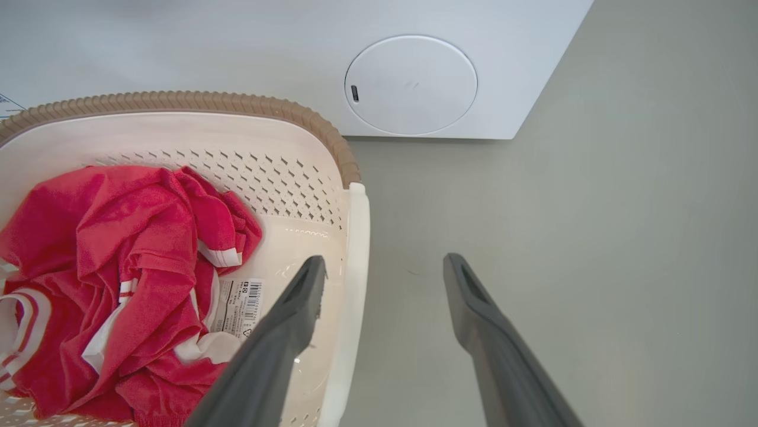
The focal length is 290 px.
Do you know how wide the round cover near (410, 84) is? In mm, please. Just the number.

124

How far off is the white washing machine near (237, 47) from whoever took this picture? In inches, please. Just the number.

9.7

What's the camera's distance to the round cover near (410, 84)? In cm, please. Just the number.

27.3

